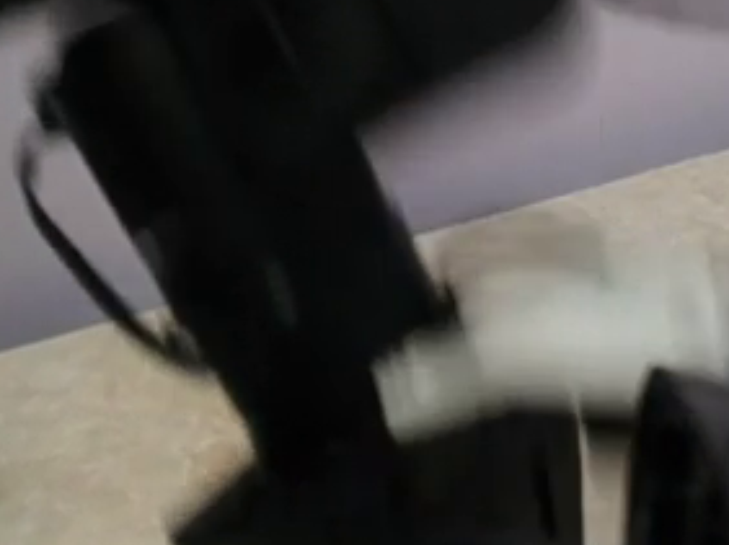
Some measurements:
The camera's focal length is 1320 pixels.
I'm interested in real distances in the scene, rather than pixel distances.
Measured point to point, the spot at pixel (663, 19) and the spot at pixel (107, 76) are 709 mm apart.
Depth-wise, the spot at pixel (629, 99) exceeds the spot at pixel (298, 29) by 704 mm.
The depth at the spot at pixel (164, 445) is 677 mm.
